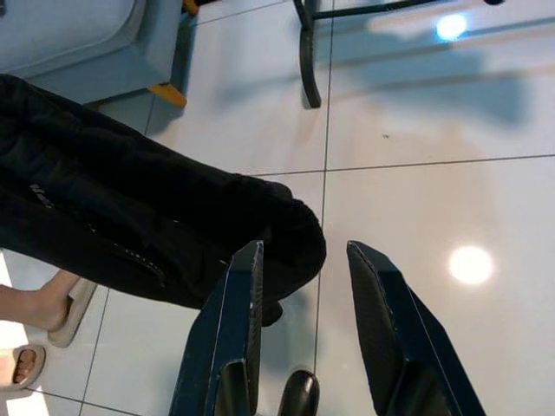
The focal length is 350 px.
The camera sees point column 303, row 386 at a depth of 67.2cm.
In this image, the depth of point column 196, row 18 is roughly 120.2cm.
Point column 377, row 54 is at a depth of 89.1cm.
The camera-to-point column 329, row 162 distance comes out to 84.7cm.
